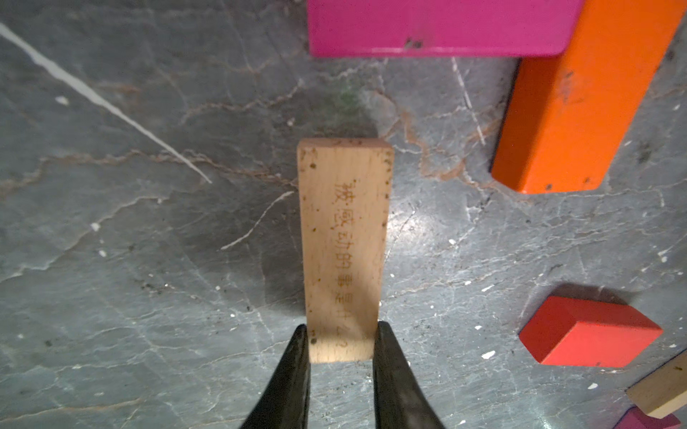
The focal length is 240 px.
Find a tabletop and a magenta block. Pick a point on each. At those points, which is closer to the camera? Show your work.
Tabletop: pixel (149, 260), depth ≈ 8.2 cm
Magenta block: pixel (442, 28), depth ≈ 5.0 cm
Comparison: 5.0 < 8.2
Closer to the camera: magenta block
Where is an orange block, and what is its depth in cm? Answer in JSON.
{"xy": [580, 100], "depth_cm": 6.2}
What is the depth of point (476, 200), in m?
0.09
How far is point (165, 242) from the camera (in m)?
0.08
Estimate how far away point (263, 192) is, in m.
0.08
